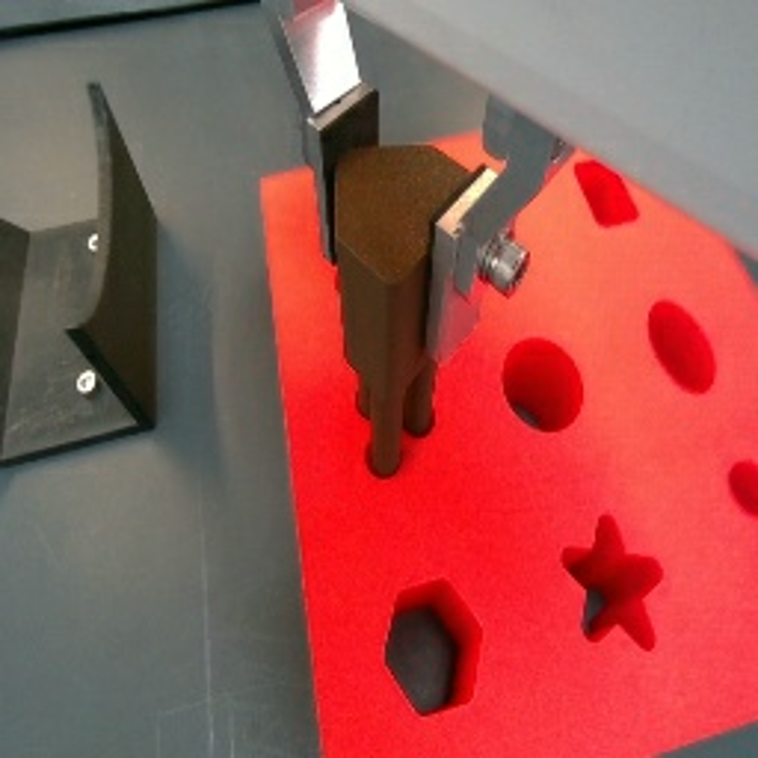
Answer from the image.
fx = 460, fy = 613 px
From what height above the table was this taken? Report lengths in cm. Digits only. 22.8
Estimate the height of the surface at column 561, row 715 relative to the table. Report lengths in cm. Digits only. 5.2
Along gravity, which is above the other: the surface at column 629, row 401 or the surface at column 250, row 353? surface at column 629, row 401
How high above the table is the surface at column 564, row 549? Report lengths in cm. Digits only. 5.0
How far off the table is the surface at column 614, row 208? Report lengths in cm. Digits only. 3.7
